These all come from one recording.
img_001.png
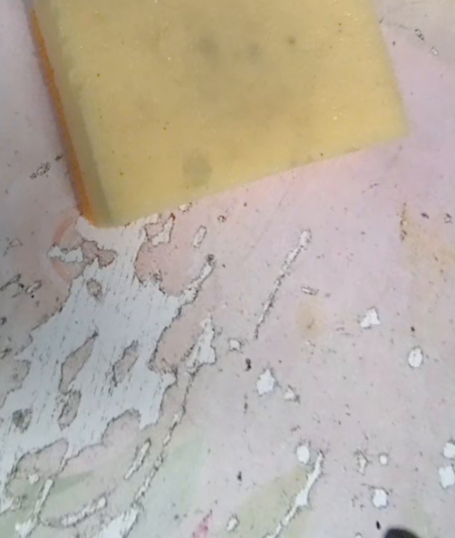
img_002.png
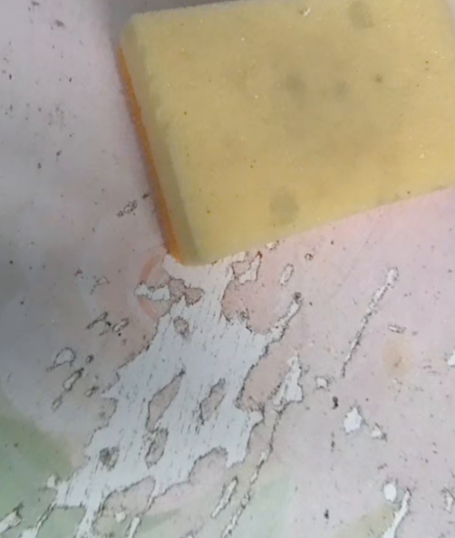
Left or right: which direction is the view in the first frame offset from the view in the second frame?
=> right
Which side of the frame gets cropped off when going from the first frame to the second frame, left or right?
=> right
